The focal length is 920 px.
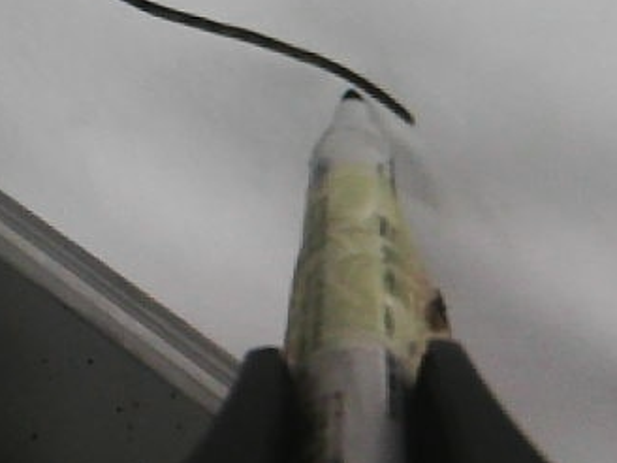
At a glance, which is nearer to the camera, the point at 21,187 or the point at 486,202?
the point at 486,202

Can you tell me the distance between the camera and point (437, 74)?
182 millimetres

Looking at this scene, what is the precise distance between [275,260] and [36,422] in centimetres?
96.6

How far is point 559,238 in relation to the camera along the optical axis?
18.4cm

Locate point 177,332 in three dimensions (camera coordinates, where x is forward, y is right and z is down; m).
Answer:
(0.257, -0.036, 0.027)

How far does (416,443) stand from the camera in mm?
101

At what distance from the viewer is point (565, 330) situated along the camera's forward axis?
19.3 centimetres

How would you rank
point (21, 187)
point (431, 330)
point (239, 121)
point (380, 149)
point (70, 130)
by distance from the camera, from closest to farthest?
1. point (431, 330)
2. point (380, 149)
3. point (239, 121)
4. point (70, 130)
5. point (21, 187)

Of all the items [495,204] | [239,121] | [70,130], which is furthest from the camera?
[70,130]

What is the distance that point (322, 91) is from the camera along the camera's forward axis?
0.20 m

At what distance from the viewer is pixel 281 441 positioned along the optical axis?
94 mm

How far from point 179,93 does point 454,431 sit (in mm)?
145

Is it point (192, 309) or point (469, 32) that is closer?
point (469, 32)

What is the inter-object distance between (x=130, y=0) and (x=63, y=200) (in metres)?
0.07

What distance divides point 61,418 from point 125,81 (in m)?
0.96

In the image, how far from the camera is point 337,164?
6.19 inches

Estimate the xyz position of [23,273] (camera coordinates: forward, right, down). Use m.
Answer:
(0.274, -0.082, 0.012)

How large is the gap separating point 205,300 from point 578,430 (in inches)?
3.94

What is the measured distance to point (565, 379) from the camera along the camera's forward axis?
0.20m

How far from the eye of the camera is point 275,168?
0.705 ft

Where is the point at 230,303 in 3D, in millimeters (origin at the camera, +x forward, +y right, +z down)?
(243, -20, 19)

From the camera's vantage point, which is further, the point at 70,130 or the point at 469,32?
the point at 70,130
